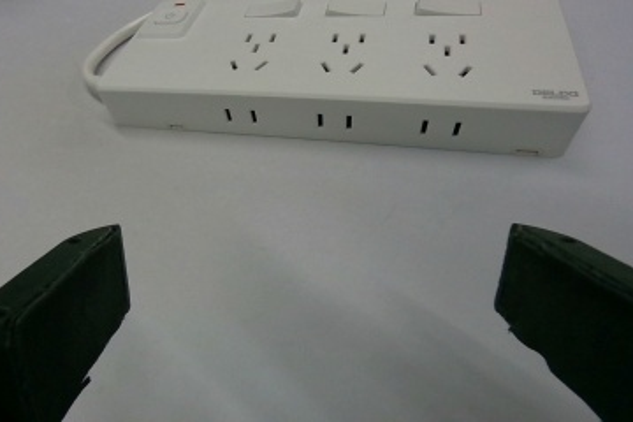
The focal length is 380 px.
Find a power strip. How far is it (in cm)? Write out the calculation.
Position in the image: (429, 74)
Edge pixels: (99, 78), (581, 78)
Apparent span = 581 - 99 = 482 px
Actual span ≈ 21.4 cm
Depth = focal length · actual span / apparent span = 380 · 21.4 / 482 = 16.9 cm
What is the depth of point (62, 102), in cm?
22.9
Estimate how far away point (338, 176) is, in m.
0.166
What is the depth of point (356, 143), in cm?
17.6
